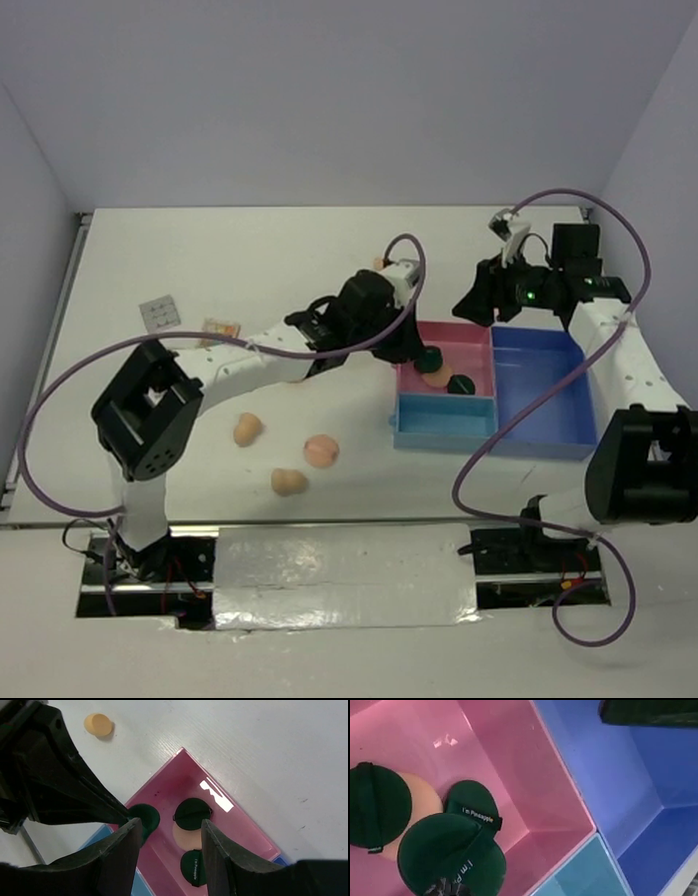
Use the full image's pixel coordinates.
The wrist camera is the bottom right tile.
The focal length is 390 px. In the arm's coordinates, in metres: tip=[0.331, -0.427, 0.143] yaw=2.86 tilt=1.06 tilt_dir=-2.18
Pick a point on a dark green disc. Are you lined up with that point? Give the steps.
Dark green disc: pixel (452, 857)
Spot straight below the gripper: (366, 888)
Offset right in the picture ≈ 0.003 m
Offset up in the picture ≈ 0.014 m
Picture right, in the arm's axes = (cos(yaw), sin(yaw)) = (cos(2.86), sin(2.86)) = (-0.961, 0.278)
Picture up, in the arm's axes = (-sin(yaw), cos(yaw)) = (-0.278, -0.961)
Move = offset right × picture right + offset up × picture up = 0.003 × (-0.961, 0.278) + 0.014 × (-0.278, -0.961) = (-0.007, -0.013) m
Target = tip + move = (0.331, -0.427) + (-0.007, -0.013) = (0.324, -0.440) m
Length of the move = √((-0.007)² + (-0.013)²) = 0.015 m
Lined up (within 0.02 m)? 0.015 < 0.02, so yes
